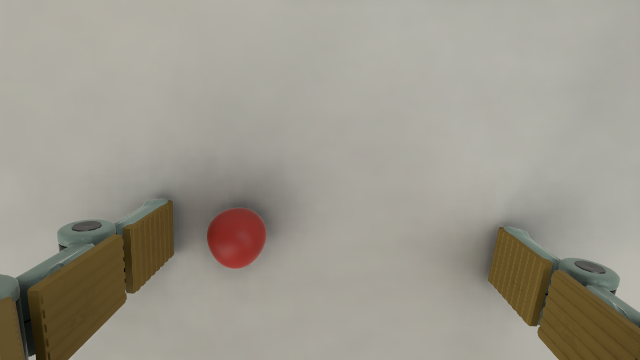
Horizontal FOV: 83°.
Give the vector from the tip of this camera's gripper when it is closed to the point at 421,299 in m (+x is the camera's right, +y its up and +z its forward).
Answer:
(0.051, -0.036, 0.008)

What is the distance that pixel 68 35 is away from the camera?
0.180 m

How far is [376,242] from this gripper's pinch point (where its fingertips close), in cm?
2.4

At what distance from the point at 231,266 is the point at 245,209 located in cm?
2.9

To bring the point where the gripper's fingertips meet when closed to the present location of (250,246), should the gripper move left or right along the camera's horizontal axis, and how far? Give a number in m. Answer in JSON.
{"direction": "left", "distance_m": 0.040}

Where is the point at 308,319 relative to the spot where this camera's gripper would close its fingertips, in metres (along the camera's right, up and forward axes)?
(-0.014, -0.049, 0.012)

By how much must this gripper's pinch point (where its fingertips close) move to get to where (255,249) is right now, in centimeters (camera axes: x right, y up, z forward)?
(-3.8, 0.0, -2.6)

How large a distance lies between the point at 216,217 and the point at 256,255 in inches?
1.07

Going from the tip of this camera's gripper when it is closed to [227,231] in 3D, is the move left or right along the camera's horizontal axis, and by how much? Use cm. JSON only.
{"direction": "left", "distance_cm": 5.1}

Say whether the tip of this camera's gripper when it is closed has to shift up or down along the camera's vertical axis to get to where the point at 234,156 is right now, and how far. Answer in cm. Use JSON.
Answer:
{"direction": "up", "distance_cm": 4.6}

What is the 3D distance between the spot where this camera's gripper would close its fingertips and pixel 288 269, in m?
0.031

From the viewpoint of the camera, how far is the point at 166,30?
0.179 metres

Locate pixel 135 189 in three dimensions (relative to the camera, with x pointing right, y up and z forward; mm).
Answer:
(-100, -5, 198)

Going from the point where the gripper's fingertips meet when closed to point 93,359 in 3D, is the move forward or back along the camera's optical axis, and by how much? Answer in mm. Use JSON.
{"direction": "forward", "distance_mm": 20}

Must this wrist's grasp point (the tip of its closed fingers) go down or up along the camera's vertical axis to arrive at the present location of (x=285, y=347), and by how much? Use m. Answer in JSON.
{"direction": "down", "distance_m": 0.067}

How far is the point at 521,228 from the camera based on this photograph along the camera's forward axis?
0.656 feet

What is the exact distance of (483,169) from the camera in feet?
0.633

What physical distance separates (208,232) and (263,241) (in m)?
0.027

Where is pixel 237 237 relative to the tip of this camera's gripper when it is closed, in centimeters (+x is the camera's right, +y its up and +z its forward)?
(-4.6, 0.6, -3.1)

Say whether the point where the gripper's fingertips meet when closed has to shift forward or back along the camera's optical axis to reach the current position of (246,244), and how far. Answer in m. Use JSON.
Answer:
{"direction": "back", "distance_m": 0.030}
